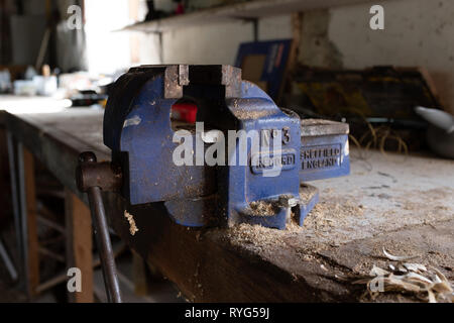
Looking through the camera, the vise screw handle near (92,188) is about 34.3 inches away.
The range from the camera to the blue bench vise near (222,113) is 35.6 inches.
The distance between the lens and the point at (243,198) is 35.7 inches.
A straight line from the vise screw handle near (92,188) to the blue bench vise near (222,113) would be 7.7 inches long.
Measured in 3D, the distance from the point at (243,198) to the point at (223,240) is 2.6 inches.
